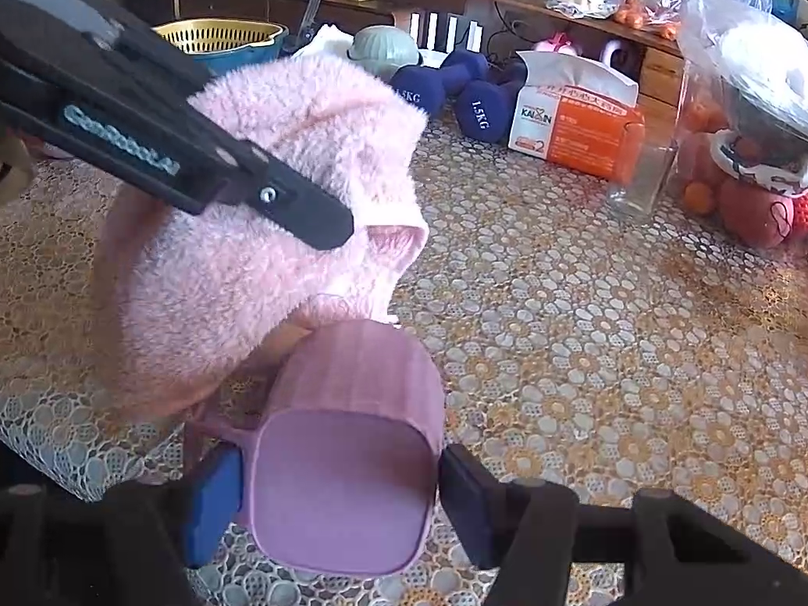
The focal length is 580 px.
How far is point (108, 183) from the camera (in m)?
0.47
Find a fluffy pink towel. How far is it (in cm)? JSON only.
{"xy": [189, 293], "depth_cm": 17.2}
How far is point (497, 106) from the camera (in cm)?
54.4
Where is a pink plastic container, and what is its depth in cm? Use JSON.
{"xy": [340, 455], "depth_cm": 13.4}
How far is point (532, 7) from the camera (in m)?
1.50
